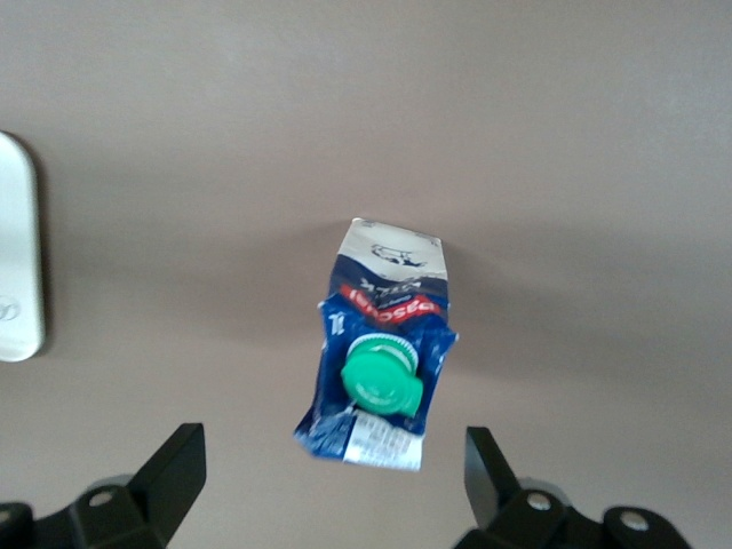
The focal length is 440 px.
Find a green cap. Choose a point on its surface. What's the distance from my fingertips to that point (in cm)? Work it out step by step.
Where the fingertips would meet: at (339, 437), depth ≈ 16.4 cm
Green cap: at (380, 371), depth ≈ 18.8 cm
Ahead = object depth − fingertip depth = 18.8 − 16.4 = 2.4 cm
Right of the fingertips ≈ 1.6 cm
Down from the fingertips ≈ -1.9 cm
Distance = √(ahead² + right² + down²) = √(2.4² + 1.6² + (-1.9)²) = 3.5 cm
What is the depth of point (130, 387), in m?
0.444
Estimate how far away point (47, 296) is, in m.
0.420
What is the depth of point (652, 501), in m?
0.431
